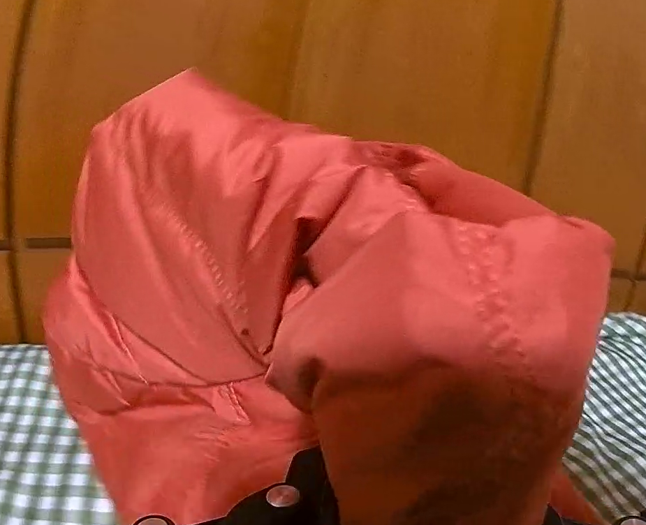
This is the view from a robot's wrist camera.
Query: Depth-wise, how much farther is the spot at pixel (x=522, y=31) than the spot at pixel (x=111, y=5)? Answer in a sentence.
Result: From the viewpoint, the spot at pixel (x=522, y=31) is farther than the spot at pixel (x=111, y=5) by approximately 125 mm.
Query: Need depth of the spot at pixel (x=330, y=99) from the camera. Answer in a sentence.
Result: The estimated depth of the spot at pixel (x=330, y=99) from the camera is 535 mm.
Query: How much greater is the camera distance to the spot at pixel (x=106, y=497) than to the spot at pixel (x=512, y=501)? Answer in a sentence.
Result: Relative to the camera, the spot at pixel (x=106, y=497) is deeper than the spot at pixel (x=512, y=501) by 233 mm.
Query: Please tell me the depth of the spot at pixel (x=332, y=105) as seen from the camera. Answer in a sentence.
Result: The estimated depth of the spot at pixel (x=332, y=105) from the camera is 538 mm.
